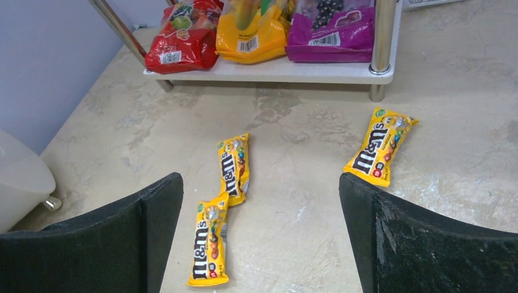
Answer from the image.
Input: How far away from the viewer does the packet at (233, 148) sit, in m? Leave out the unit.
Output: 0.449
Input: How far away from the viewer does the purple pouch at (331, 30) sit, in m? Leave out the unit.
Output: 0.397
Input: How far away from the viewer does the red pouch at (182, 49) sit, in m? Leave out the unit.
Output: 0.493
